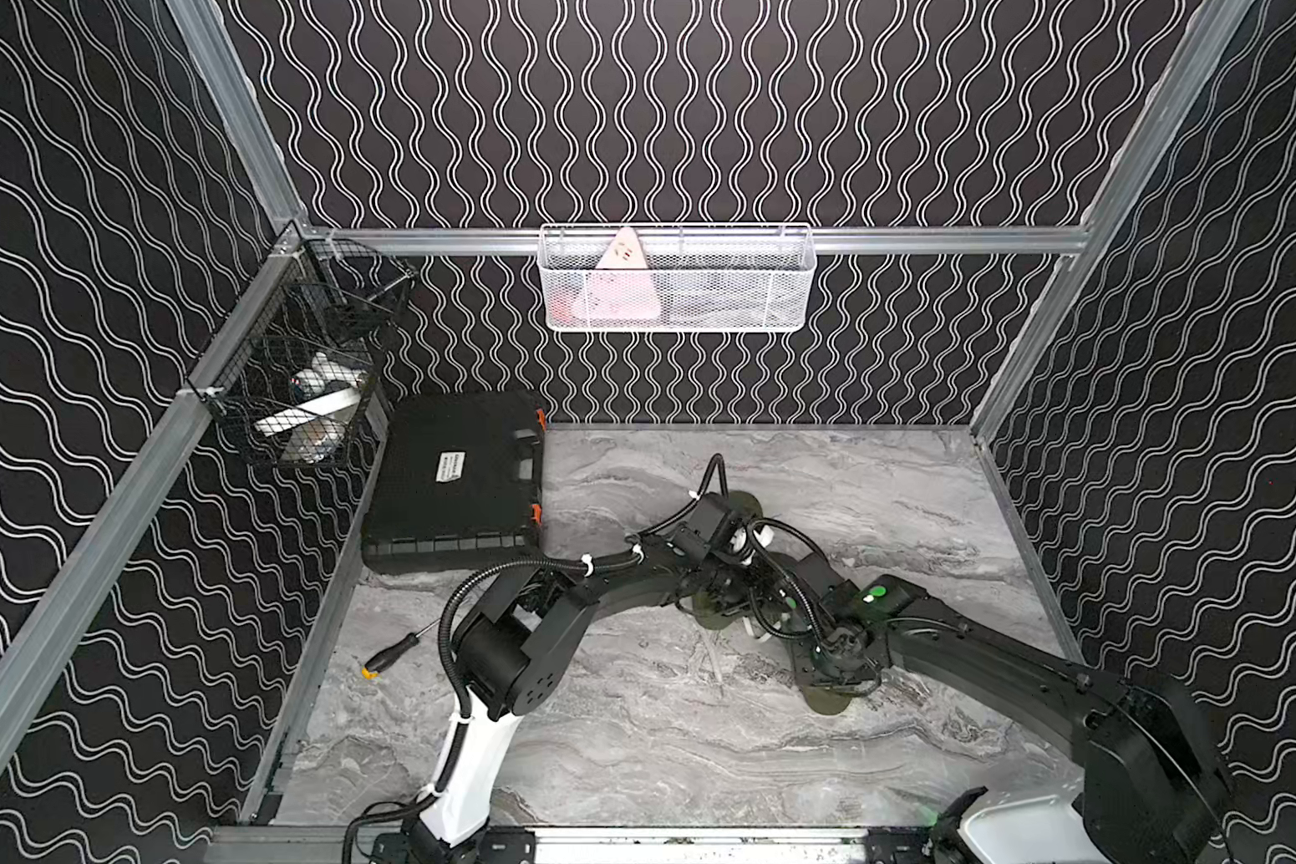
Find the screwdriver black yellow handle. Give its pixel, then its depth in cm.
(371, 671), 90.5 cm
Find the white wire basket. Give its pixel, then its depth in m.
(581, 294), 0.894 m
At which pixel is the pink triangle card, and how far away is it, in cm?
(617, 289), 88.4 cm
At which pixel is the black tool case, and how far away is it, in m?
(460, 480), 1.059 m
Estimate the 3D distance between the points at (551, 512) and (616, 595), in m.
0.503
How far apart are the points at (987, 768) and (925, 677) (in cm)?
39.0
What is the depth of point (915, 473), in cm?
116.9
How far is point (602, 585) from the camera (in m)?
0.603
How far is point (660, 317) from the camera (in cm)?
92.2
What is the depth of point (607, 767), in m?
0.838
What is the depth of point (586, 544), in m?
1.059
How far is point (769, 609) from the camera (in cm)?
85.1
